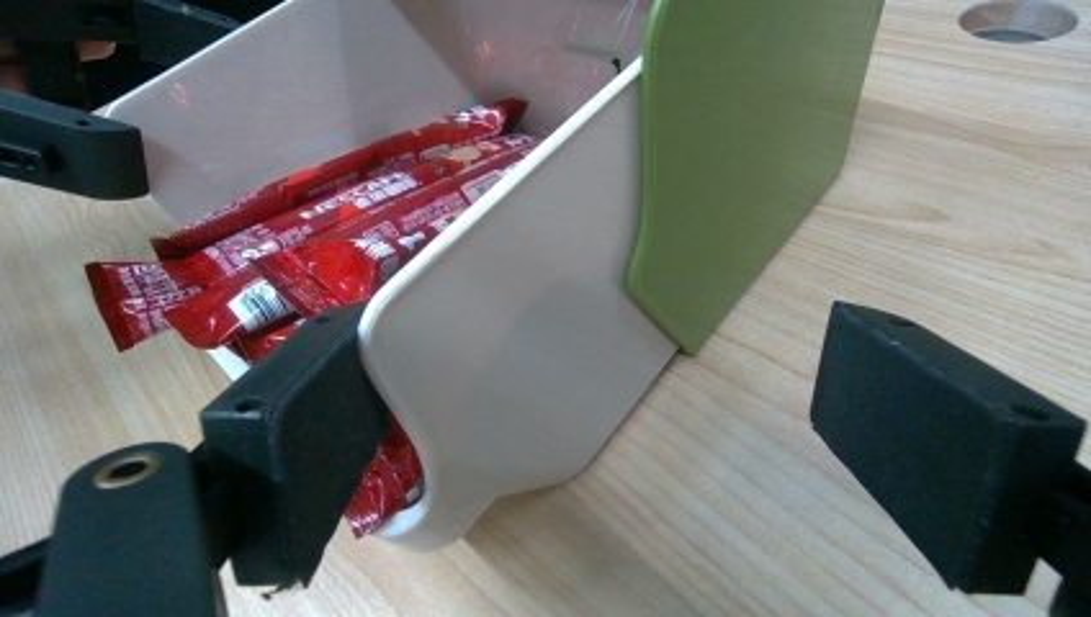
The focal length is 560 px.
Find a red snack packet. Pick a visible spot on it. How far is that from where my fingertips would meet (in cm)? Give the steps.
Where the fingertips would meet: pixel (588, 340), depth ≈ 11.2 cm
Red snack packet: pixel (415, 147), depth ≈ 20.0 cm
Ahead = object depth - fingertip depth = 20.0 - 11.2 = 8.8 cm
Right of the fingertips ≈ -5.5 cm
Down from the fingertips ≈ -6.4 cm
Distance = √(ahead² + right² + down²) = √(8.8² + (-5.5)² + (-6.4)²) = 12.2 cm
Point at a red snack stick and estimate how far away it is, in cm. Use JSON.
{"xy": [135, 289], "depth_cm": 15.7}
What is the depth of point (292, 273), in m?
0.15
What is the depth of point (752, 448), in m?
0.17
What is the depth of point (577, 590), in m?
0.16
